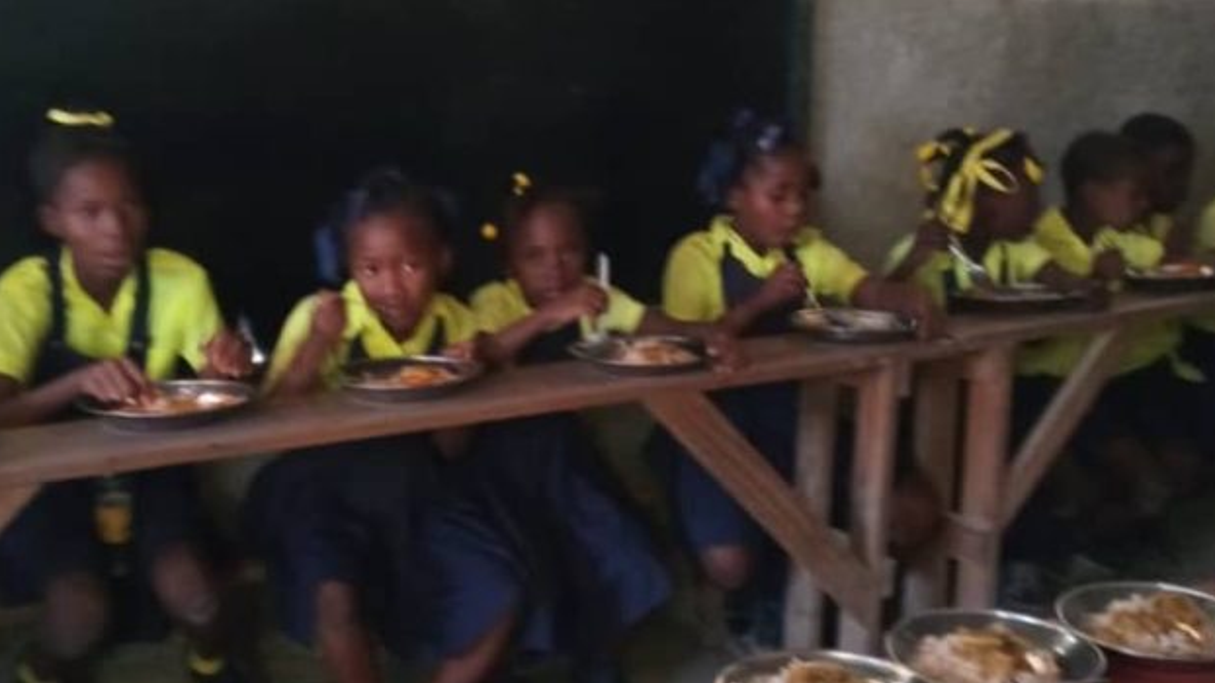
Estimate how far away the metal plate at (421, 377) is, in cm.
274.6
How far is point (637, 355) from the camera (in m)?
2.992
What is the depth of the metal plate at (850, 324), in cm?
321.3
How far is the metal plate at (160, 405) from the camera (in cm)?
252.3
